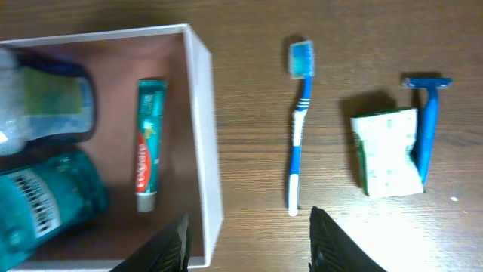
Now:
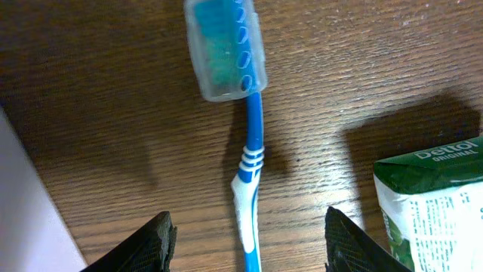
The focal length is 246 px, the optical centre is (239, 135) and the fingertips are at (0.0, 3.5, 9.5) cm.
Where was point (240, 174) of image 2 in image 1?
[297, 108]
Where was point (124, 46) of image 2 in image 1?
[262, 57]
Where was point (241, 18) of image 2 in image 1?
[308, 52]
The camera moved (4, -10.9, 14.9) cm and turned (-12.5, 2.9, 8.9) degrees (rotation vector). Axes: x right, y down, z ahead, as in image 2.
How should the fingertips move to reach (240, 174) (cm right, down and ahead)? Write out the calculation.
In image 1: (297, 108)
Lens distortion: small
Corrected for the turn = (297, 108) rotated by (12.5, -2.9, -8.9) degrees = (277, 44)
Shift in y = 44 - 174 = -130 px
Pixels from centre = 44 - 135 = -91 px
Depth = (focal length * move down - pixels from centre * move ahead) / shift = (246 * (-10.9) - (-91) * 14.9) / (-130) = (-2681.4 - (-1355.9)) / (-130) = -1325.5 / (-130) = 10.2 cm
Right of the camera = (x - centre x) * depth / focal length = (240 - 239) * 10.2 / 246 = 0.0 cm
Down from the camera = (y - centre y) * depth / focal length = (174 - 135) * 10.2 / 246 = 1.6 cm
Offset = (right, down, depth) - fingertips = (0.0, 1.6, 10.2) - (0.0, 3.5, 9.5) = (0.0, -1.9, 0.7) cm
Is that point where the fingertips would close? maybe
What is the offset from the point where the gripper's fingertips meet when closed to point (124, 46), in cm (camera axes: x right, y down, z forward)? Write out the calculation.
In image 1: (262, 57)
Lens distortion: small
Corrected for the turn = (262, 57) rotated by (12.5, -2.9, -8.9) degrees = (233, -9)
Shift in x = 233 - 124 = 109 px
Pixels from centre = 233 - 239 = -6 px
Depth = (focal length * move right - pixels from centre * move ahead) / shift = (246 * 4 - (-6) * 14.9) / 109 = (984 - (-89.4)) / 109 = 1073.4 / 109 = 9.8 cm
Right of the camera = (x - centre x) * depth / focal length = (124 - 239) * 9.8 / 246 = -4.6 cm
Down from the camera = (y - centre y) * depth / focal length = (46 - 135) * 9.8 / 246 = -3.5 cm
Offset = (right, down, depth) - fingertips = (-4.6, -3.5, 9.8) - (0.0, 3.5, 9.5) = (-4.6, -7.0, 0.3) cm
Is that point where the fingertips would close? no
